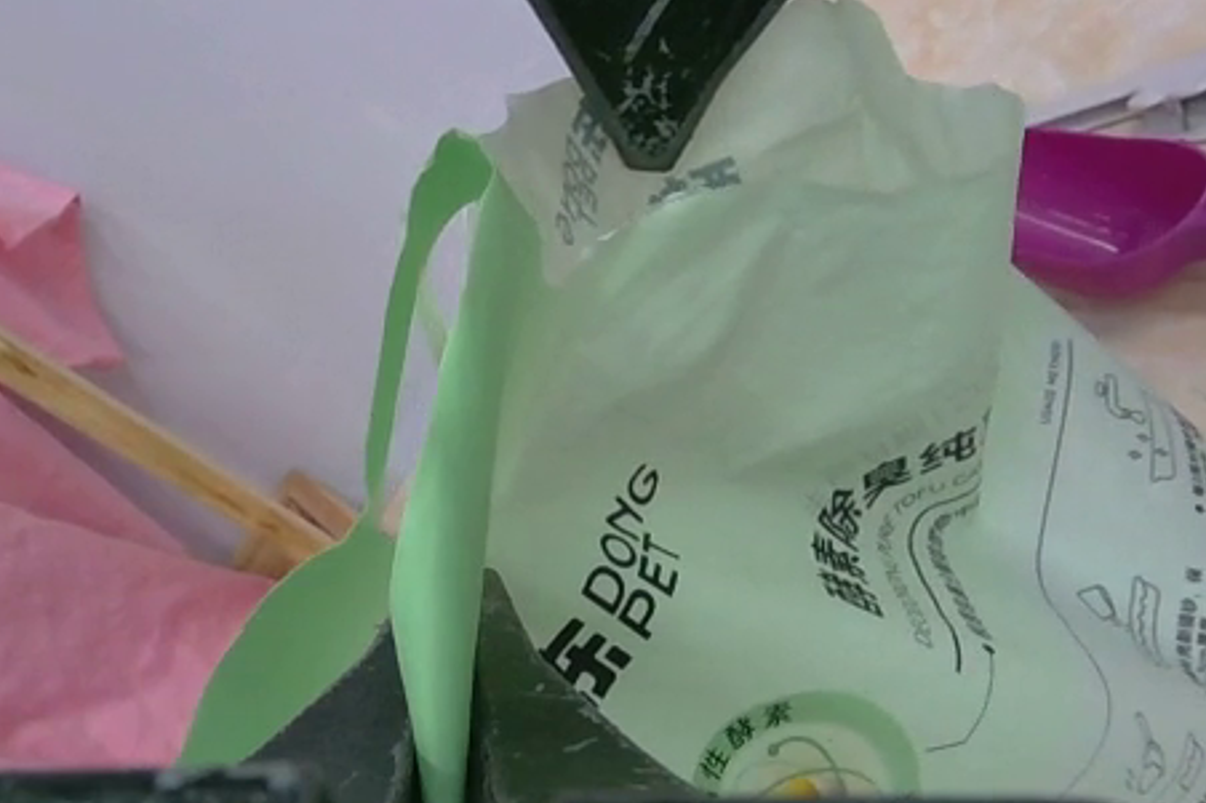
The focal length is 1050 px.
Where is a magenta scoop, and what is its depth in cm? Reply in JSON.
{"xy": [1116, 212], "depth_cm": 39.2}
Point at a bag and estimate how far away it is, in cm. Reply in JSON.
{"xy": [825, 500], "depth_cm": 18.8}
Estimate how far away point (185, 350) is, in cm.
62.3
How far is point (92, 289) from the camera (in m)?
0.584
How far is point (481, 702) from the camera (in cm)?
9.6
